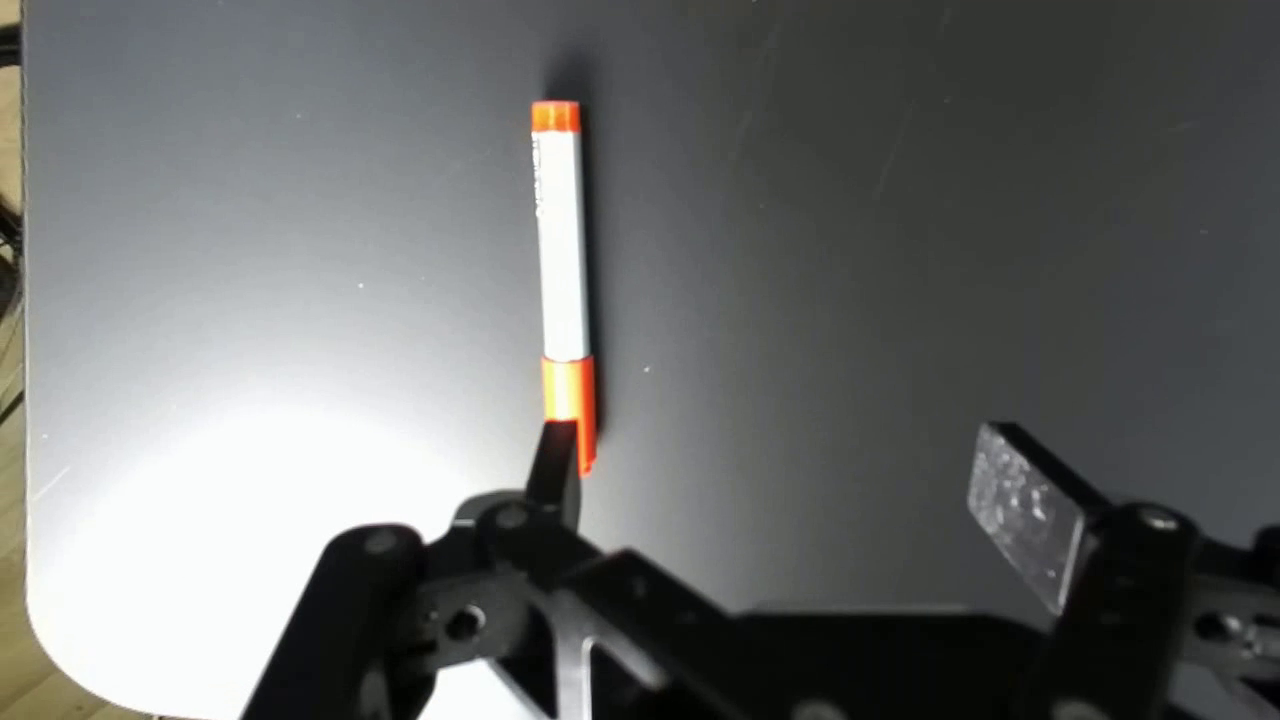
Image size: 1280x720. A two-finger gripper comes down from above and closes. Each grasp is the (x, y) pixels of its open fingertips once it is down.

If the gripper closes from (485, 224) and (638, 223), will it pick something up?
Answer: Yes

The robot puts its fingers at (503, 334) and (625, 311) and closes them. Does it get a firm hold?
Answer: Yes

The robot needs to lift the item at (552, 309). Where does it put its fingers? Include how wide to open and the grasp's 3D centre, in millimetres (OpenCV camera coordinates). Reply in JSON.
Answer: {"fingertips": [[512, 263], [615, 259]], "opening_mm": 38, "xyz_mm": [-29, -38, 273]}

